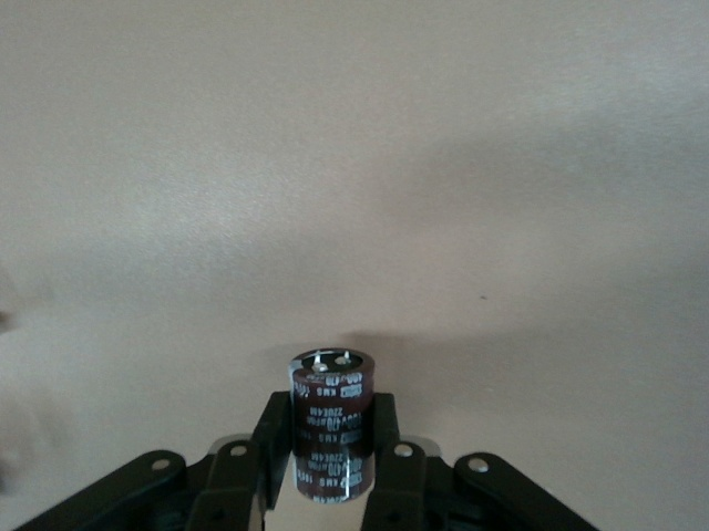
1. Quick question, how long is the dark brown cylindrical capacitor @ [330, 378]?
5.0 centimeters
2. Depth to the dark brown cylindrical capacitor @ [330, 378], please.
13.6 centimeters
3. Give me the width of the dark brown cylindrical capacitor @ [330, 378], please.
2.5 centimeters
